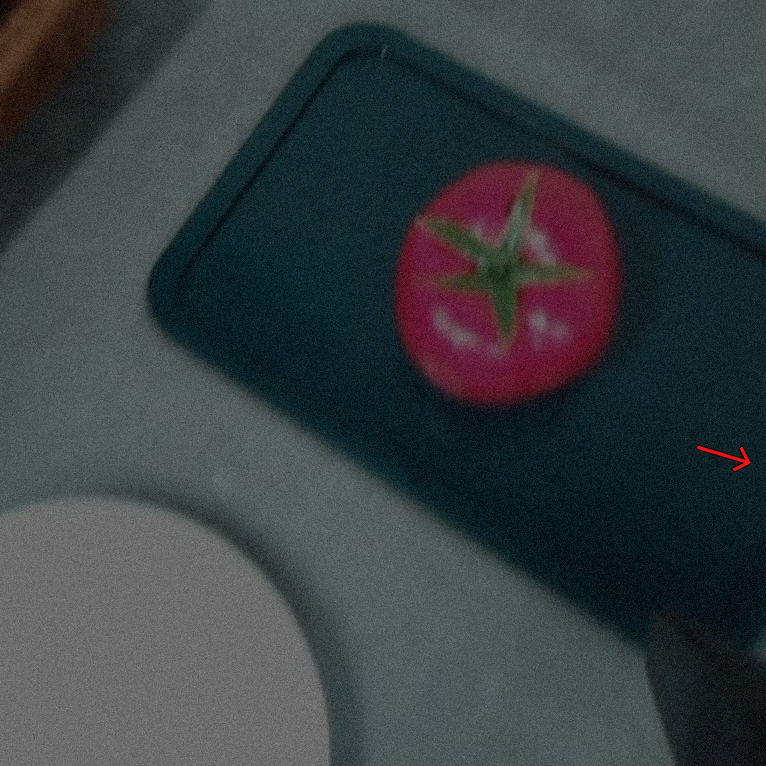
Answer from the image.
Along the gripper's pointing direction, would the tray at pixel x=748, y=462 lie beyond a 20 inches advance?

no

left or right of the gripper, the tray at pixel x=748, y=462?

right

